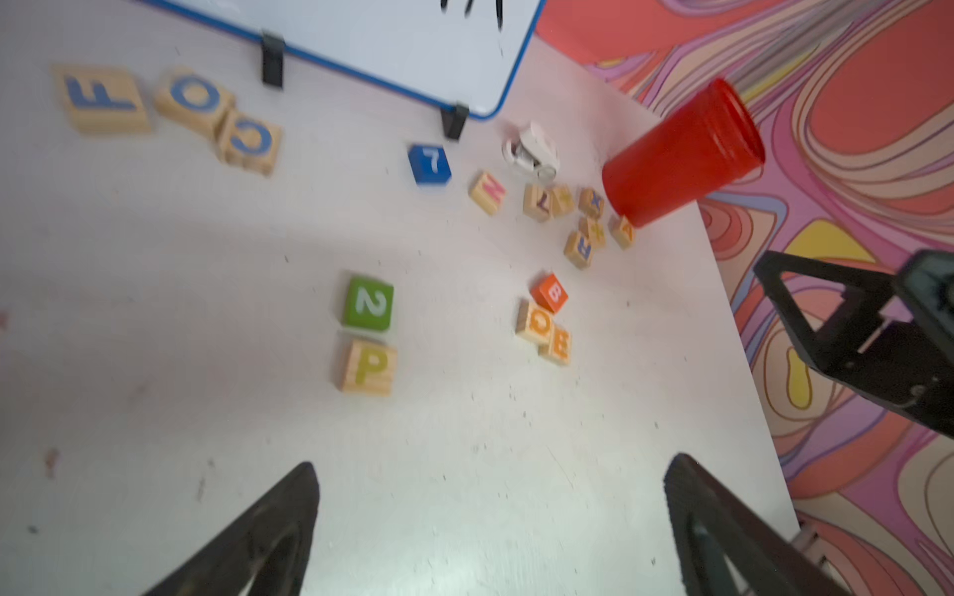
<question>with the block located at (101, 98) as reference, is the green painted cube located at (369, 292) up or down in the image</question>
<answer>Down.</answer>
<question>Is the red cup down or up from the green painted cube located at (369, 292), going by the image?</question>
<answer>Up.</answer>
<question>Is the green painted cube located at (369, 292) too wide to fit between gripper fingers that open to 7 cm?</question>
<answer>No.</answer>
<question>With the block located at (101, 98) as the goal, is the required motion of the red cup to the left or to the right in the image?</question>
<answer>Left.</answer>
